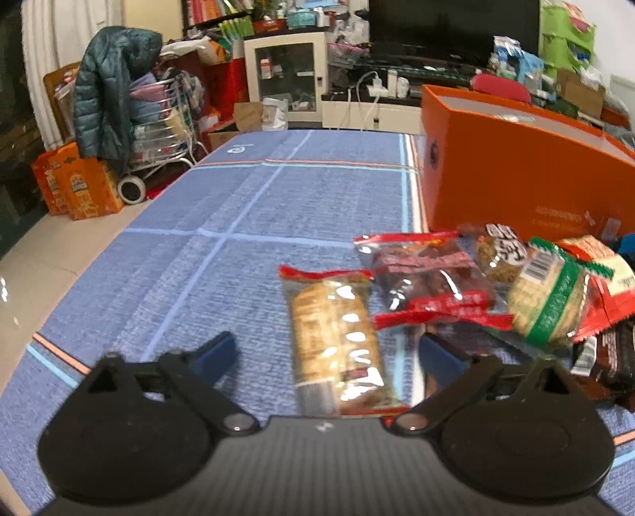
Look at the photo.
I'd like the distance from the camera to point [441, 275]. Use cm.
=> Looks like 15.5 centimeters.
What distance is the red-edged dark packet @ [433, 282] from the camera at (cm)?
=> 15.1 centimeters from the camera.
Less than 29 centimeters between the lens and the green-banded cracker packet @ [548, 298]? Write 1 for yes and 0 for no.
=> 1
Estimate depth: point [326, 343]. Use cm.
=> Approximately 13.6 centimeters.
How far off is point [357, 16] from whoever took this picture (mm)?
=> 1436 millimeters.
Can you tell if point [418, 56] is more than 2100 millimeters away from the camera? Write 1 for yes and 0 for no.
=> 0
